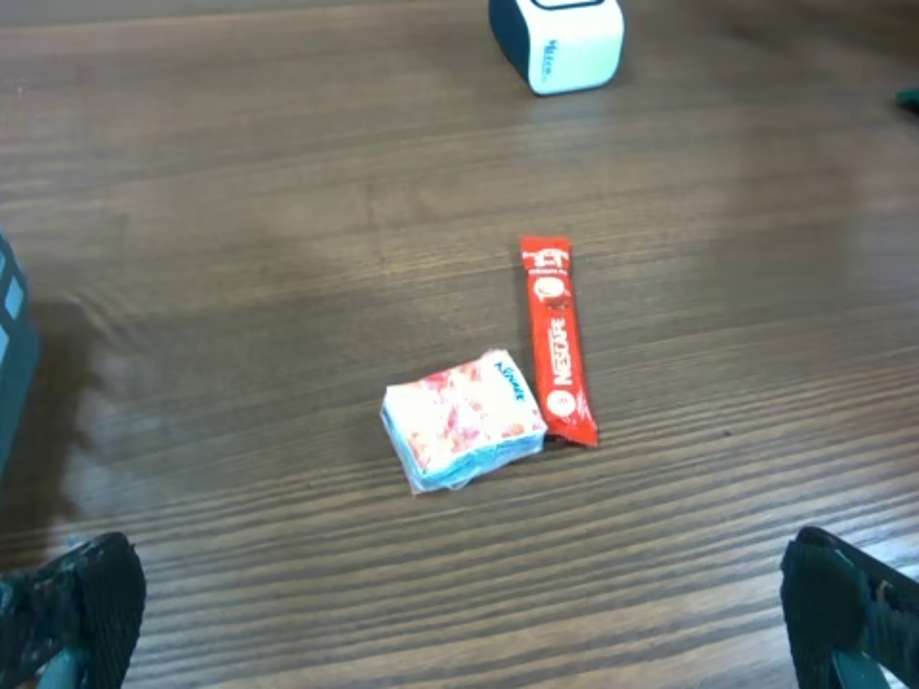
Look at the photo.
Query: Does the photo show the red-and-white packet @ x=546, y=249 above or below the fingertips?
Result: In the photo, the red-and-white packet @ x=546, y=249 is above the fingertips.
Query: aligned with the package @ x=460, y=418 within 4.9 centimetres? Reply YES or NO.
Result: NO.
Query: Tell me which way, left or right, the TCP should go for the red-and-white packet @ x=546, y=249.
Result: For the red-and-white packet @ x=546, y=249, it's right.
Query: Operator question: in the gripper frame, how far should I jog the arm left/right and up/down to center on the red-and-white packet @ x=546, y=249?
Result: Shift 5.3 centimetres right and 5.0 centimetres down.
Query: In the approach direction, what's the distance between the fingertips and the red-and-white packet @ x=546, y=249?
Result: Still 32.2 centimetres.
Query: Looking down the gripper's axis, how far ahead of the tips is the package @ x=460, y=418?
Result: 18.7 centimetres along the approach axis.
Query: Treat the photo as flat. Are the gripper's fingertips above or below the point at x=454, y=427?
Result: The gripper's fingertips appear below the point at x=454, y=427 in the photo.
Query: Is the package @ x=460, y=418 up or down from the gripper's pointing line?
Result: Move down.
